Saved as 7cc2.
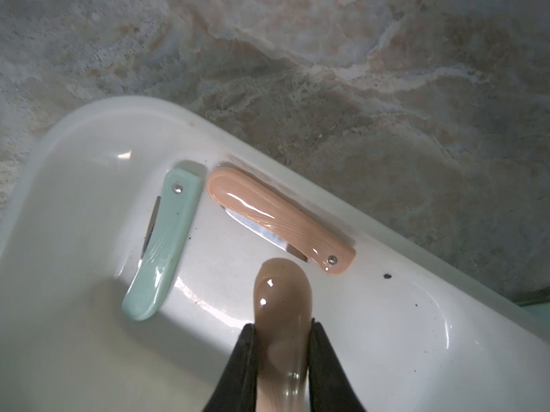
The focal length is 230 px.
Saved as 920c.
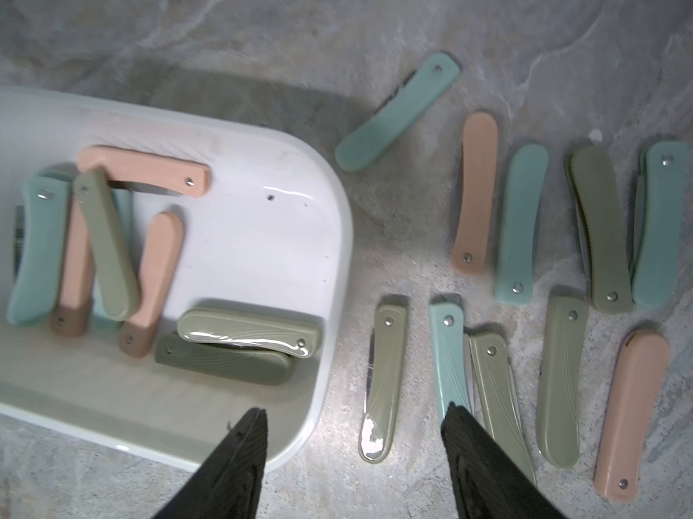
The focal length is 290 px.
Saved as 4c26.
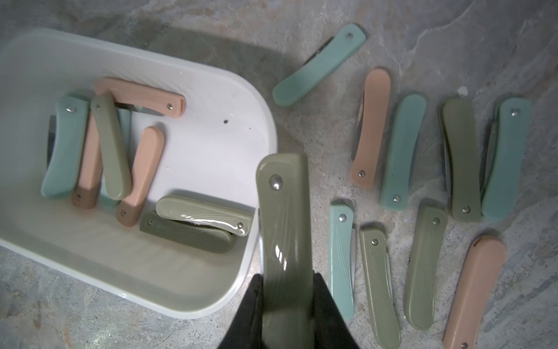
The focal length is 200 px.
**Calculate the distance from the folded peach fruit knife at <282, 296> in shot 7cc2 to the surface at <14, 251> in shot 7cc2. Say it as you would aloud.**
twelve centimetres

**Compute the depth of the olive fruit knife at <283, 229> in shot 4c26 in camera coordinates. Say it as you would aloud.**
nine centimetres

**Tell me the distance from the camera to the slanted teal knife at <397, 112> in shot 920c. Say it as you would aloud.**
twenty centimetres

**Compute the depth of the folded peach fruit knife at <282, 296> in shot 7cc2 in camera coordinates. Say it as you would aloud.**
nine centimetres

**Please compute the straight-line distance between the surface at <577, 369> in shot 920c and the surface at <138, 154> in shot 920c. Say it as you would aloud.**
thirty-three centimetres

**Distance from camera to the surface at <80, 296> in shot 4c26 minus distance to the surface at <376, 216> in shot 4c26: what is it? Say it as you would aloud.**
three centimetres

